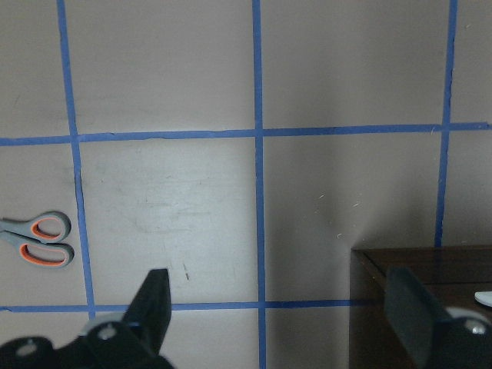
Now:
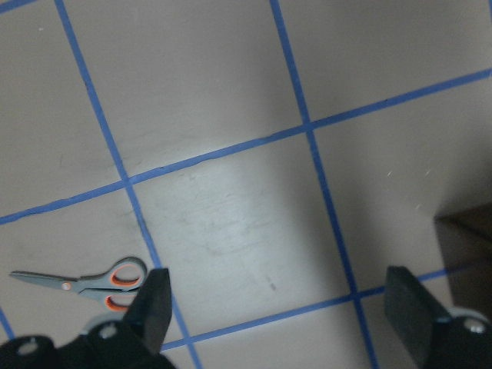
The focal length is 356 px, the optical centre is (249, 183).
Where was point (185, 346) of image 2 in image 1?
[87, 313]
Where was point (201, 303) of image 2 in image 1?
[113, 274]
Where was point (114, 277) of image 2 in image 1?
[36, 227]
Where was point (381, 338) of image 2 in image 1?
[277, 352]
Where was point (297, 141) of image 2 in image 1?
[245, 143]
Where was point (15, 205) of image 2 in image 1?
out of view
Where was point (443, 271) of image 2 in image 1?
[347, 301]
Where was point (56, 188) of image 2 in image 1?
[4, 126]
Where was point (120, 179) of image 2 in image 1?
[69, 134]
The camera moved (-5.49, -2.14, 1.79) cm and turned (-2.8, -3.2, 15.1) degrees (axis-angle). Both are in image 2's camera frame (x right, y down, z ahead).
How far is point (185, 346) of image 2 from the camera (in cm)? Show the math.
Same point in image 1: (87, 313)
Lens distortion: small
Corrected for the turn = (87, 313) rotated by (2.8, 3.2, -15.1) degrees = (148, 325)
Parallax in x = 148 - 185 = -37 px
Pixels from centre = 148 - 249 = -101 px
Depth = (focal length * move right - pixels from centre * move ahead) / parallax = (356 * (-5.49) - (-101) * 1.79) / (-37) = (-1954.44 - (-180.79)) / (-37) = -1773.65 / (-37) = 47.9 cm
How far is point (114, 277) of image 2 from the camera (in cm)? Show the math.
Same point in image 1: (36, 227)
Lens distortion: small
Corrected for the turn = (36, 227) rotated by (2.8, 3.2, -15.1) degrees = (79, 258)
Parallax in x = 79 - 114 = -35 px
Pixels from centre = 79 - 249 = -170 px
Depth = (focal length * move right - pixels from centre * move ahead) / parallax = (356 * (-5.49) - (-170) * 1.79) / (-35) = (-1954.44 - (-304.3)) / (-35) = -1650.14 / (-35) = 47.1 cm
